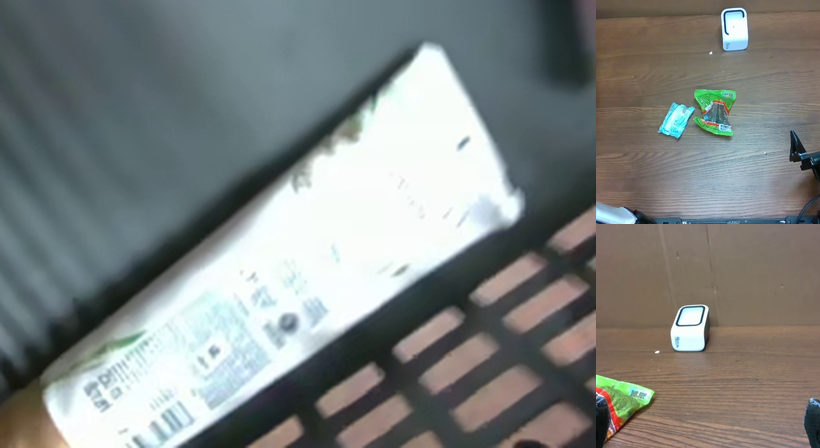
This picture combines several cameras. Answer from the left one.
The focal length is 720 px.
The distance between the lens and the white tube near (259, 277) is 25 centimetres.
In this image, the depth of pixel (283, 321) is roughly 25 centimetres.
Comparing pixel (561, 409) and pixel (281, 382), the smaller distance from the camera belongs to pixel (561, 409).
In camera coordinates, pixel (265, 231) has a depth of 25 centimetres.
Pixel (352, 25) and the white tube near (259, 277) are 10 centimetres apart.
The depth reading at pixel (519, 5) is 28 centimetres.
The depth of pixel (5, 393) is 26 centimetres.
